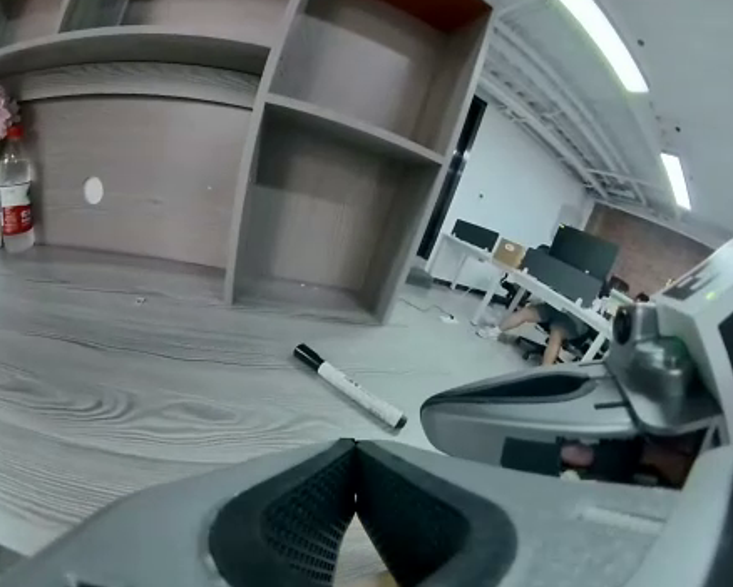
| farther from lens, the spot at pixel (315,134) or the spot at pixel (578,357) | spot at pixel (578,357) |
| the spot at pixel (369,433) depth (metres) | 0.214 |
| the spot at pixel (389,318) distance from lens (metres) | 0.431 |
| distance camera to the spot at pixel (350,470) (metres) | 0.093 |
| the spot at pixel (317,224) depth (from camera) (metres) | 0.448 |
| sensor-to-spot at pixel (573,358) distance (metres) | 2.246 |
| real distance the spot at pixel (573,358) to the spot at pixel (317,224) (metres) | 3.035 |
